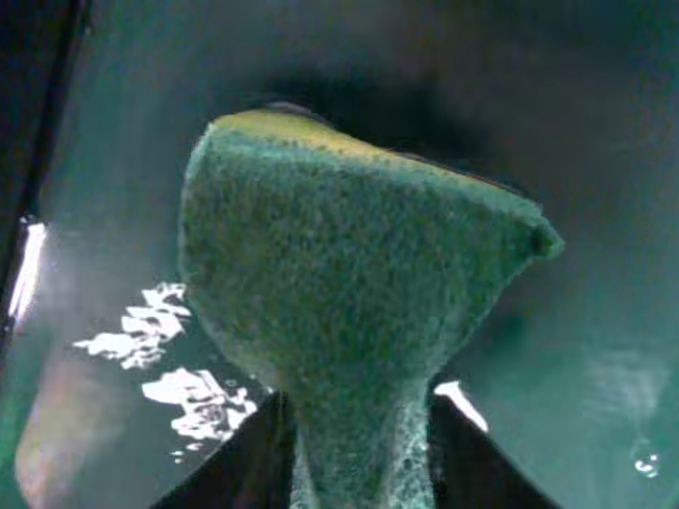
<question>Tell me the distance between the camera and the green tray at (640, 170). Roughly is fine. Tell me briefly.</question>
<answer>Looks like 96mm.</answer>
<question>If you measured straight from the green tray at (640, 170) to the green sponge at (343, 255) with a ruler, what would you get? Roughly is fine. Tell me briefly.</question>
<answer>Around 70mm, point to point.</answer>
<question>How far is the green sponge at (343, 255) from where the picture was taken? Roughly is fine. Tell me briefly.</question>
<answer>Roughly 76mm.</answer>
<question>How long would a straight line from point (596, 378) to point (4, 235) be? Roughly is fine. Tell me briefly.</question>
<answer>Roughly 139mm in a straight line.</answer>
